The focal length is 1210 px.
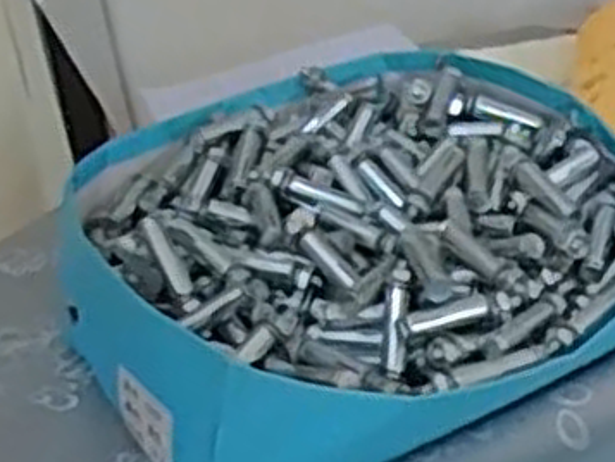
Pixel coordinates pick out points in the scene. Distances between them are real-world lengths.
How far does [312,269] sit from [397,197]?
2.83 inches

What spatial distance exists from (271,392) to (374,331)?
0.248 ft

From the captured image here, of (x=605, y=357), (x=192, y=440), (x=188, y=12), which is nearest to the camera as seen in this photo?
(x=192, y=440)

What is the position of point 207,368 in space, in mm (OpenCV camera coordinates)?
(-42, 58, 512)

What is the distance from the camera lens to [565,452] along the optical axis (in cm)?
56.8

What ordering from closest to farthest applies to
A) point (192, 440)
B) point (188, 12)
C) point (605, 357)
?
1. point (192, 440)
2. point (605, 357)
3. point (188, 12)

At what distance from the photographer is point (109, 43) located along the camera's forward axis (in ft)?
4.641

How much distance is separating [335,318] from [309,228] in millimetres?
51

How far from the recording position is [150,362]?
54.3 centimetres

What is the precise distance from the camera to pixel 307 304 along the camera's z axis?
0.574 meters

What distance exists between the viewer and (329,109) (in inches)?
27.08

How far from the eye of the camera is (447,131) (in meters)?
0.667

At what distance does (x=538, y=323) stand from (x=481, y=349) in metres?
0.031

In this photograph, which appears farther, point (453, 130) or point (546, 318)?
point (453, 130)

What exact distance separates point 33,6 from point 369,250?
0.887 m

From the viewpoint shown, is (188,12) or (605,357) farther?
(188,12)

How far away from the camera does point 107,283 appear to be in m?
0.577

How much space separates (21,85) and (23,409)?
0.807 meters

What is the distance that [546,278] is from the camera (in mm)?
567

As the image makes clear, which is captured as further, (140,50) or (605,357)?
(140,50)

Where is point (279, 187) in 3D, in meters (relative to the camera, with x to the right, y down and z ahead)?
(-0.014, -0.022, 0.625)

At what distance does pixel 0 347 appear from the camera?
664 mm

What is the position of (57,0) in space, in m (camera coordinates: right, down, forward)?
(-0.281, -0.258, 1.377)
